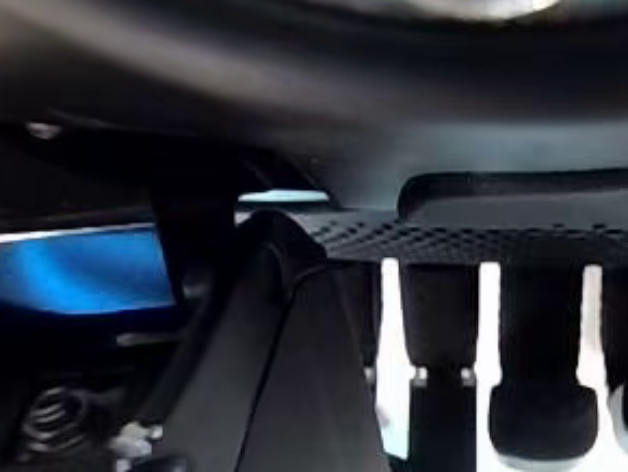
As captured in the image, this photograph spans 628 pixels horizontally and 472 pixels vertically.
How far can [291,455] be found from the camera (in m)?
0.063

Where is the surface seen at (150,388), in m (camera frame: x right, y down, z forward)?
(-0.013, 0.012, 0.054)

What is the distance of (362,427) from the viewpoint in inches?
2.92

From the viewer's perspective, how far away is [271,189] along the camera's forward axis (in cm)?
7.0

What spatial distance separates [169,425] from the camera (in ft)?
0.165

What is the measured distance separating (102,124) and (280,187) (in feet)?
0.055

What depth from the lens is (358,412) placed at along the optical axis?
0.240ft

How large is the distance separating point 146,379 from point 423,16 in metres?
0.036

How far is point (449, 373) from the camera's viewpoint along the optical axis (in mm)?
133

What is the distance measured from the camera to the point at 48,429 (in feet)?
0.173

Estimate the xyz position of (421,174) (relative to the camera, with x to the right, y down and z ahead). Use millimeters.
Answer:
(11, -6, 67)

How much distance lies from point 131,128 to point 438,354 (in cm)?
8.7

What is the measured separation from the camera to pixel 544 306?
0.405ft

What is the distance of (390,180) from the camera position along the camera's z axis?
68 millimetres

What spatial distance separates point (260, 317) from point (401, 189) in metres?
0.022

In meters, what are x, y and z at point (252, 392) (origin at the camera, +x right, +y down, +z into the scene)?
(-0.005, 0.014, 0.059)

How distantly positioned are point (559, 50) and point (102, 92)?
3.7 cm
